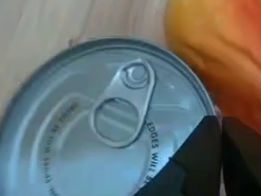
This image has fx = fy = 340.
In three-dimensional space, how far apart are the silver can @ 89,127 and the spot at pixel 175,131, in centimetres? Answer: Around 3.5 centimetres.
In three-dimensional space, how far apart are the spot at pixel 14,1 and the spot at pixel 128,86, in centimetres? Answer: Around 9.4 centimetres.
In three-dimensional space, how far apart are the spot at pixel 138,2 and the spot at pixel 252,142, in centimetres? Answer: Around 13.1 centimetres.
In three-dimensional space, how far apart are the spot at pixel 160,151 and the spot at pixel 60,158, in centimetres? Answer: Around 3.9 centimetres.
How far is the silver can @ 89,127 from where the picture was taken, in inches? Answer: Maybe 5.6 inches.
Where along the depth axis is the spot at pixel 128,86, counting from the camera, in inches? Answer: Depth: 5.5 inches.
